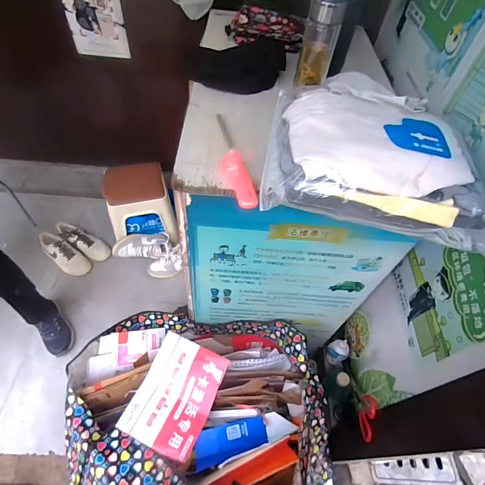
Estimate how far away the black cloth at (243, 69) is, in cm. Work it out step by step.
Endpoints: (189, 76), (286, 62)
Physical span ≈ 22.6 cm
Apparent span = √((286 − 189)² + (76 − 62)²) = 98 px
Focal length ≈ 310 px
Distance = focal length × physical span / apparent span = 310 × 22.6 / 98 = 71.5 cm
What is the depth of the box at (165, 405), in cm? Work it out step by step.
Endpoints: (198, 344), (149, 447)
Physical span ≈ 31.5 cm
Apparent span = √((198 − 149)² + (447 − 344)²) = 114 px
Distance = focal length × physical span / apparent span = 310 × 31.5 / 114 = 85.7 cm
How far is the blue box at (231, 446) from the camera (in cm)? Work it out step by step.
Endpoints: (191, 456), (266, 426)
Physical span ≈ 20.9 cm
Apparent span = √((266 − 191)² + (456 − 426)²) = 81 px
Distance = focal length × physical span / apparent span = 310 × 20.9 / 81 = 80.0 cm
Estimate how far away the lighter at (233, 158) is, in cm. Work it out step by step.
Endpoints: (216, 115), (256, 207)
Physical span ≈ 18.1 cm
Apparent span = √((256 − 216)² + (207 − 115)²) = 100 px
Distance = focal length × physical span / apparent span = 310 × 18.1 / 100 = 56.1 cm
